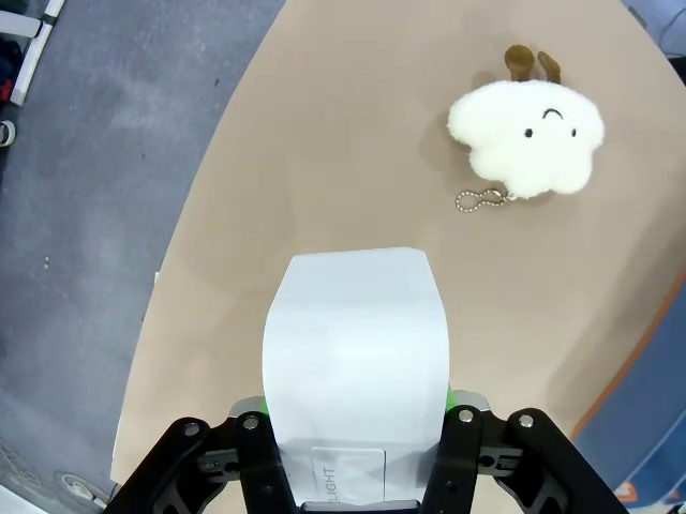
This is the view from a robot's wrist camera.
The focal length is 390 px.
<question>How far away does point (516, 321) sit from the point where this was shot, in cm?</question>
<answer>27.3 cm</answer>
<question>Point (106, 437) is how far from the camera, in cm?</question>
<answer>133.2 cm</answer>
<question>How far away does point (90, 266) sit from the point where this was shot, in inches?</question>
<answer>42.1 in</answer>
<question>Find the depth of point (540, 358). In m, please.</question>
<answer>0.290 m</answer>
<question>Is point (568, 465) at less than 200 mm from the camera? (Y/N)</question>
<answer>Y</answer>
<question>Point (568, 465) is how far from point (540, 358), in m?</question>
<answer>0.240 m</answer>
